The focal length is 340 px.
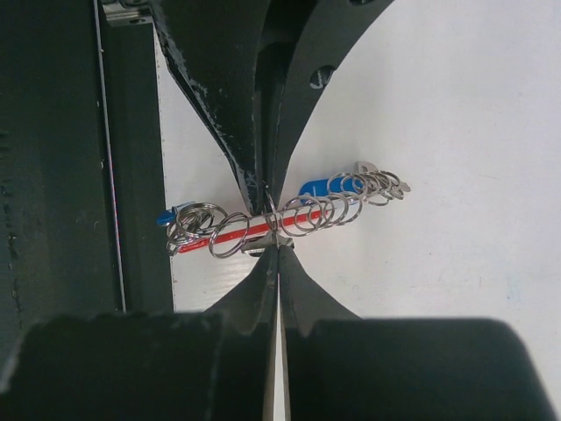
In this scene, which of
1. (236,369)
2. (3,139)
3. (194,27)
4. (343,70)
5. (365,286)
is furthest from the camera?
(365,286)

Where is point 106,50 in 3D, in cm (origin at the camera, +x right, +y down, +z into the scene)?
(-11.7, -11.0, 22.6)

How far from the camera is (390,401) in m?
0.029

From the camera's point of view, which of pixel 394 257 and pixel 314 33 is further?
pixel 394 257

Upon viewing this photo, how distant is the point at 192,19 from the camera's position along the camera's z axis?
0.065 metres

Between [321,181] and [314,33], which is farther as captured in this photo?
[321,181]

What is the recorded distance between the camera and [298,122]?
11.8 cm

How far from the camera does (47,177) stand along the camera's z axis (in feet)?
0.736

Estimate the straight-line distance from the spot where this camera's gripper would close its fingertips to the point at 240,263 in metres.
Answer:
0.118

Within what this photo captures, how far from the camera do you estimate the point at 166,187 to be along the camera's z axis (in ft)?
0.801

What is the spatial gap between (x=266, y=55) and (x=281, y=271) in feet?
0.216

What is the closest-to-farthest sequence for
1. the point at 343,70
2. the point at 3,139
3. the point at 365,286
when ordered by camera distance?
the point at 3,139 < the point at 343,70 < the point at 365,286

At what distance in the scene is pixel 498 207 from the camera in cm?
30.8

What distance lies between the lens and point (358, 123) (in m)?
0.270

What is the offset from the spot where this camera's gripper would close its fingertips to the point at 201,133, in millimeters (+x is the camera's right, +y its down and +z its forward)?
(-56, -76, 96)

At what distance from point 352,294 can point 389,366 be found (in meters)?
0.265

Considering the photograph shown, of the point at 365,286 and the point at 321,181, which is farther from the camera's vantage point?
the point at 365,286

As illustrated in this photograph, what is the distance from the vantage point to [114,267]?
0.241 meters

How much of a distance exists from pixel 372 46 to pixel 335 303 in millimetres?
246

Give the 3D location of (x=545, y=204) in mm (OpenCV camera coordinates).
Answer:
(249, -10, 320)

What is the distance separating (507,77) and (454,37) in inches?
2.44

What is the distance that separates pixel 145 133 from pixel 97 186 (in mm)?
49

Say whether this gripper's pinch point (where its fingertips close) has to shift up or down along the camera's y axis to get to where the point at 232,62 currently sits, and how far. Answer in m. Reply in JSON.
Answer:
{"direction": "up", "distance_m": 0.054}

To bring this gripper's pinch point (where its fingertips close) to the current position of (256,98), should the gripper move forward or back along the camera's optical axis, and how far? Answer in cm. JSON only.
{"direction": "back", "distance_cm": 3.8}

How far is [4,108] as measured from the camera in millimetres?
214

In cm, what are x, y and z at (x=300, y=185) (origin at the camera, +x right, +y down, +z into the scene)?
(1.4, -2.3, 26.4)

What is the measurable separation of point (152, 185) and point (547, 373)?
41.5cm
